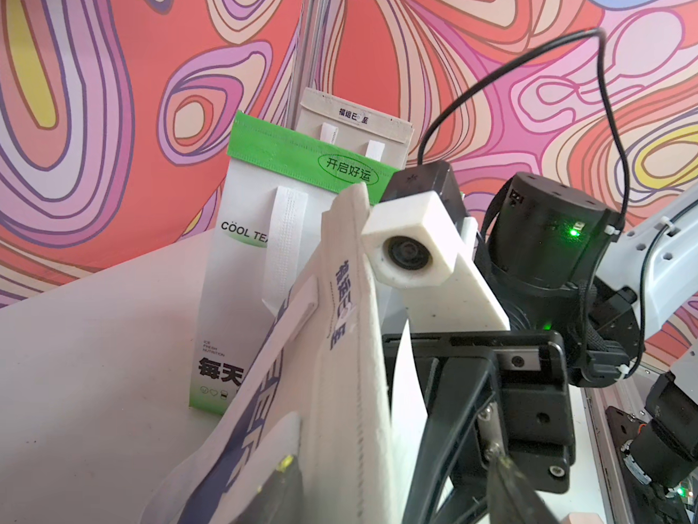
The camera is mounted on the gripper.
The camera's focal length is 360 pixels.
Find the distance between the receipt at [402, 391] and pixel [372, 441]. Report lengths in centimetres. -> 4.9
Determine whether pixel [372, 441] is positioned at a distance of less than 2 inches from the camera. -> No.
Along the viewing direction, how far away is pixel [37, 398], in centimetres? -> 36.7
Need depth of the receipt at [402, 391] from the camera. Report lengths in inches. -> 5.1
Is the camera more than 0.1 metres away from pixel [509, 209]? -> Yes.
